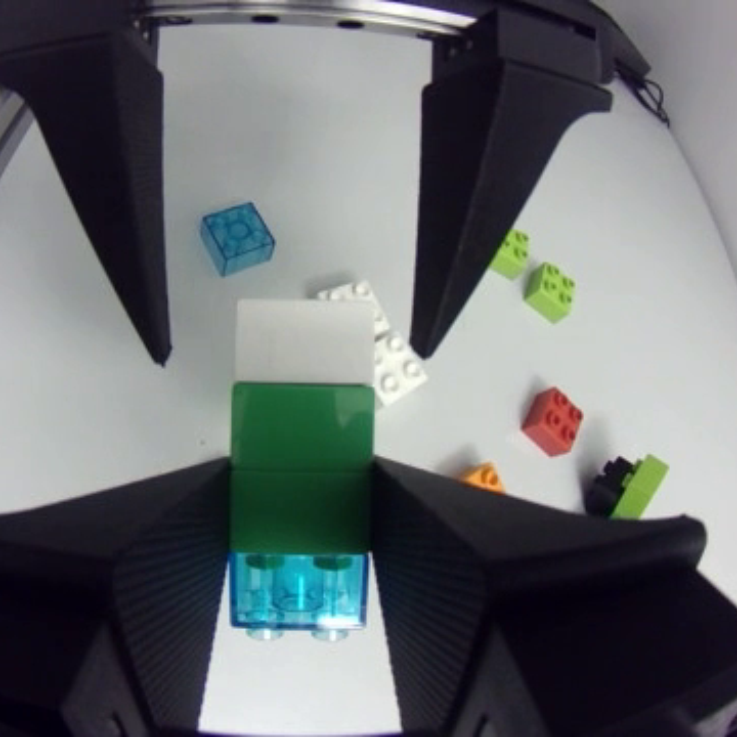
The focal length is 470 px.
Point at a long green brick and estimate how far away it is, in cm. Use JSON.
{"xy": [299, 422], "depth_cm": 10.0}
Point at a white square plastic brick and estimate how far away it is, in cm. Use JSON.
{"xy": [306, 338], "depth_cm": 10.3}
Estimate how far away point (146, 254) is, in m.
0.095
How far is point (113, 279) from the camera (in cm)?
9.5
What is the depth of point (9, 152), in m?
0.246
